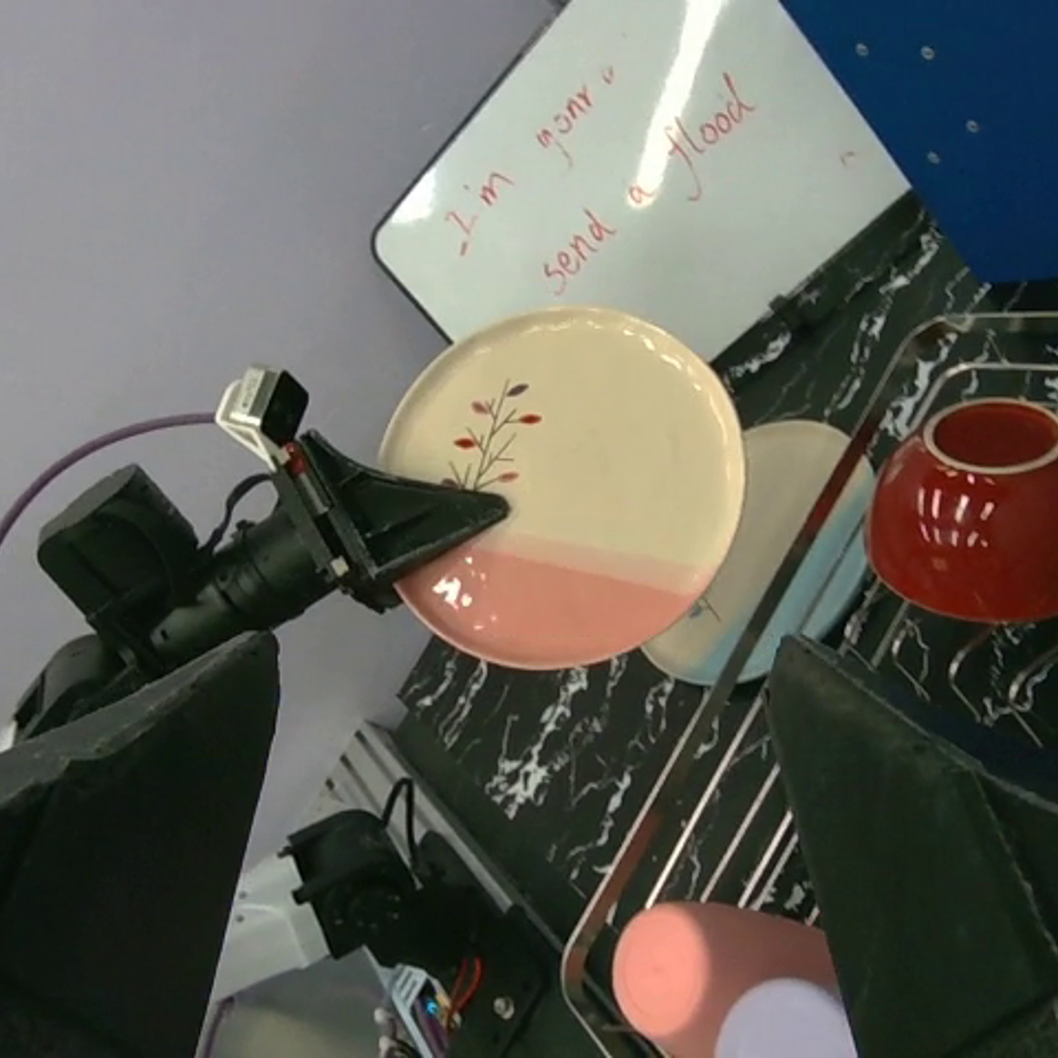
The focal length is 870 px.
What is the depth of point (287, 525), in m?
0.472
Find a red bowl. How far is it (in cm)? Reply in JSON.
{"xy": [992, 501], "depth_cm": 37.7}
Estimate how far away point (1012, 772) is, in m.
0.084
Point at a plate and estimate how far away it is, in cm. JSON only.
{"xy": [576, 413], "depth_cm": 48.2}
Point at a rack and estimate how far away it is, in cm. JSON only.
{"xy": [992, 671], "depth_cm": 45.4}
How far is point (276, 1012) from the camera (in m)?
0.779
